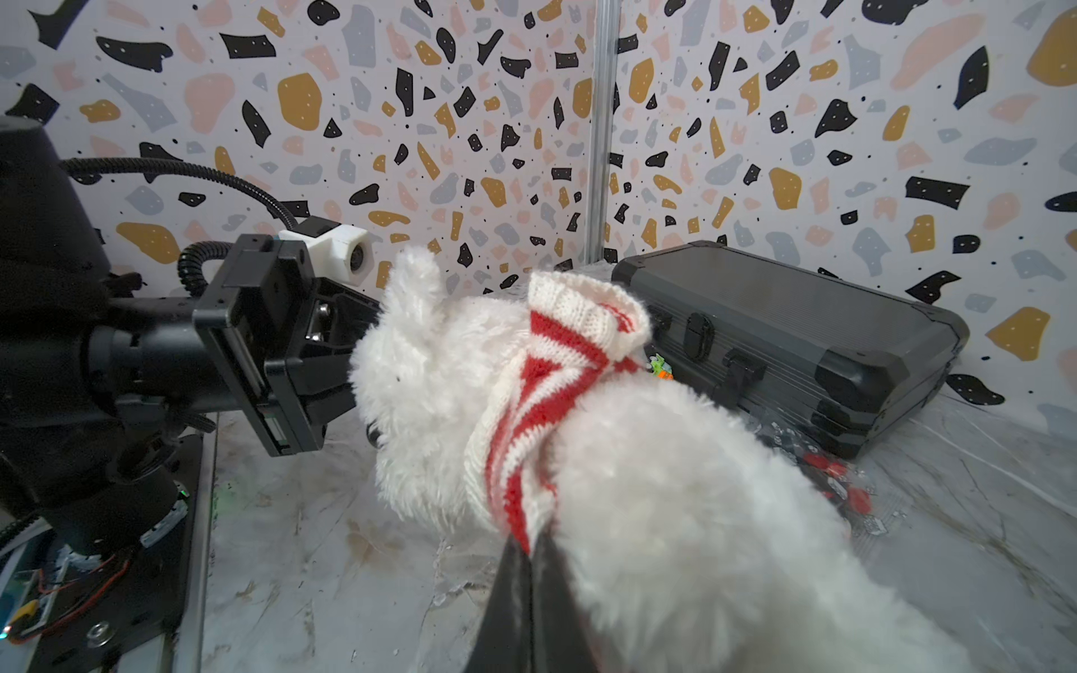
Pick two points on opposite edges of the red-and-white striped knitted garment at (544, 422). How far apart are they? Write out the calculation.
True span ≈ 6.7 cm
Edges: (503, 529), (600, 281)
Span in pixels = √((600 − 503)² + (529 − 281)²) = 266 px
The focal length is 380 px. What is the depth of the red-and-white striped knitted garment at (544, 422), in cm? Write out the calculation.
Depth = focal length × true span / span in pixels = 380 × 6.7 / 266 = 9.6 cm
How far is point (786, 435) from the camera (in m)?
0.342
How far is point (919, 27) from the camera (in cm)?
42.0
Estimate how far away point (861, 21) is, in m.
0.455
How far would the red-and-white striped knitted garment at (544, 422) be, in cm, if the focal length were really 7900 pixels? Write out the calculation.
Depth = focal length × true span / span in pixels = 7900 × 6.7 / 266 = 199.0 cm
